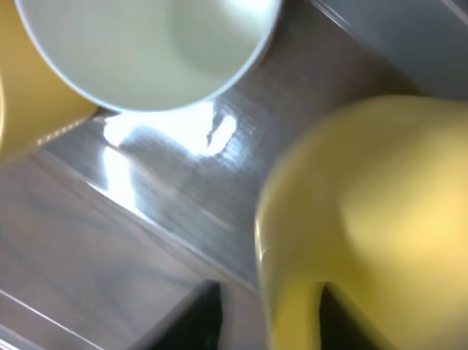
If the hand keeps moving straight where it points, how far until the fingertips are level with the yellow bowl seen at [9, 107] in cm? Roughly is fine.
3
How much lateral travel brings the tool tip in line with the yellow bowl seen at [9, 107] in cm? Roughly is fine. Use signs: + is right.
-8
In the end effector frame, what up/down move lines me up with the yellow bowl seen at [9, 107] in cm? Roughly is fine. Positive means up.
+5
